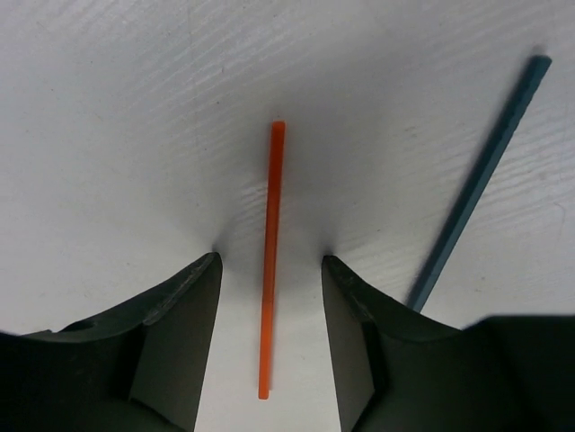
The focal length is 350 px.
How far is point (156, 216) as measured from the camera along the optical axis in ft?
0.452

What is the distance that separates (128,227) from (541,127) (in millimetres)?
150

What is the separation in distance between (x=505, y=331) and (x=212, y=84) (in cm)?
9.6

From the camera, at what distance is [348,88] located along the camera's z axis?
10.2cm

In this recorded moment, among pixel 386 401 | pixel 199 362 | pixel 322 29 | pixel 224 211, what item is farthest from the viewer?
pixel 224 211

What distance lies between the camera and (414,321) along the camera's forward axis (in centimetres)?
7.7

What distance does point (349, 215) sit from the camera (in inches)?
5.25

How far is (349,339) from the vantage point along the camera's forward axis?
0.086m

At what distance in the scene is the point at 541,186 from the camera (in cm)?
12.1

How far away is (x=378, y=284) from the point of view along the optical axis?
15.9 cm

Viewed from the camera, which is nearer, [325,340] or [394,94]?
[394,94]

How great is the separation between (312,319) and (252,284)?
0.039m

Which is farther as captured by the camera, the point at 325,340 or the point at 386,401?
the point at 325,340

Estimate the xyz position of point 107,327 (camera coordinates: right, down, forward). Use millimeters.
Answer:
(-36, 22, 71)

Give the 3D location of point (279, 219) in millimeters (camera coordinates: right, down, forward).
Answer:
(-2, -1, 136)

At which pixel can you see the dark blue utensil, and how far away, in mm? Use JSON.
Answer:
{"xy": [476, 180], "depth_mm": 121}

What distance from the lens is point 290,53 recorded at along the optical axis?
9.6cm

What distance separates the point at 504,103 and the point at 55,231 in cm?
17.1
